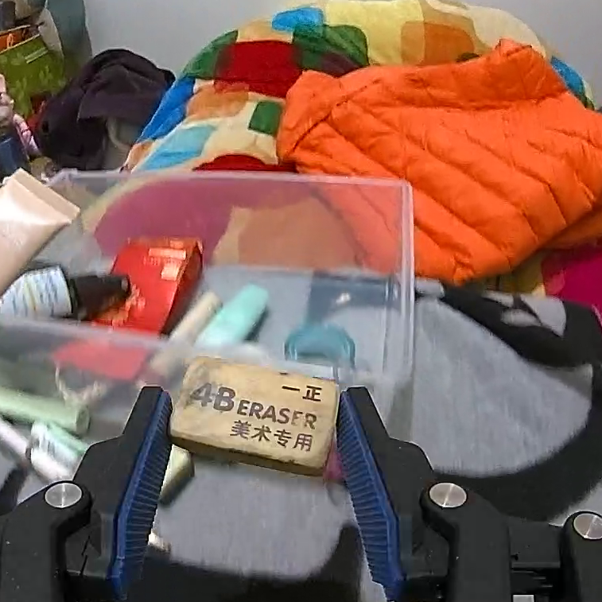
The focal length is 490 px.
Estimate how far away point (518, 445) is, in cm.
21.5
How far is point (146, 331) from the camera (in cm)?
28.7
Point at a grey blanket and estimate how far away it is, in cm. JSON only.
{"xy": [498, 436], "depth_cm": 22.2}
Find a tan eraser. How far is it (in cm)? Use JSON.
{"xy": [254, 413], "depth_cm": 11.8}
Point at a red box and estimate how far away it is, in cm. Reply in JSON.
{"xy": [157, 271], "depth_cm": 32.0}
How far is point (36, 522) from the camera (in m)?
0.068
